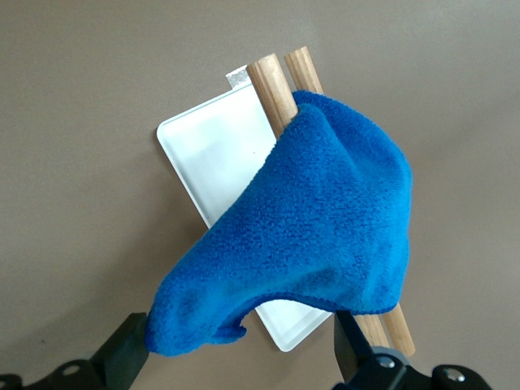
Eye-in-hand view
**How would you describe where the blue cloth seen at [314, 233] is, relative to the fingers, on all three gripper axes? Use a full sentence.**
To land the fingertips on the blue cloth, translate the gripper 0.033 m to the right, 0.050 m up and 0.026 m back.

